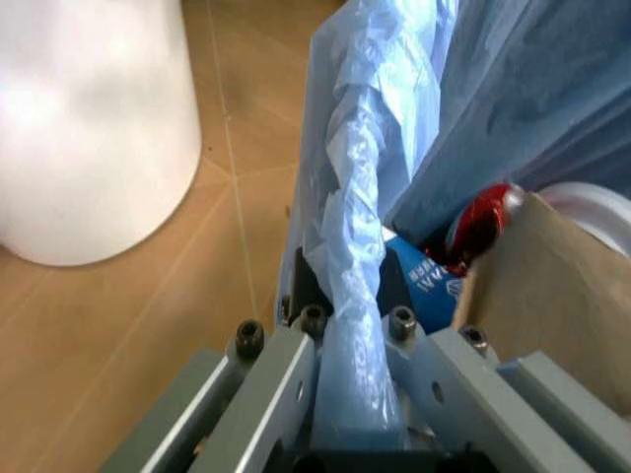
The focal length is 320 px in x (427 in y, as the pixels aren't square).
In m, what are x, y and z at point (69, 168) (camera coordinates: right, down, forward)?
(-0.280, -0.059, 0.361)

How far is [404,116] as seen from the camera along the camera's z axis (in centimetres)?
11.4

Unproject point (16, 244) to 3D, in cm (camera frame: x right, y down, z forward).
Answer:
(-40.5, 0.8, 42.9)

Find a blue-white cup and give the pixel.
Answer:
(421,284)

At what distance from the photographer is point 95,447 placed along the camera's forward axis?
1.303ft

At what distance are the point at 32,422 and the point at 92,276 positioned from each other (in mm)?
152

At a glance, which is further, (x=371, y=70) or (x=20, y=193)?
(x=20, y=193)

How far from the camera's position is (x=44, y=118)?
1.037ft

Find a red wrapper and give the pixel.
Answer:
[480, 222]

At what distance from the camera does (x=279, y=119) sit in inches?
24.44

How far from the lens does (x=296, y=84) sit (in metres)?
0.664

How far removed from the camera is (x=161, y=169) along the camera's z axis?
46.5cm

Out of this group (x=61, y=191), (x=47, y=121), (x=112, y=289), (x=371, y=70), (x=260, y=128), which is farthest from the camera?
(x=260, y=128)

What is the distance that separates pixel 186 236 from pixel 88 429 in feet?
0.749

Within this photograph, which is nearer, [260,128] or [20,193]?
[20,193]

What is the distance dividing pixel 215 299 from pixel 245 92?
1.089 ft

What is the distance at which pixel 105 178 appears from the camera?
1.302 feet

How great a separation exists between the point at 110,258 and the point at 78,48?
0.258m

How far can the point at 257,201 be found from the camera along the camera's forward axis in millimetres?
542
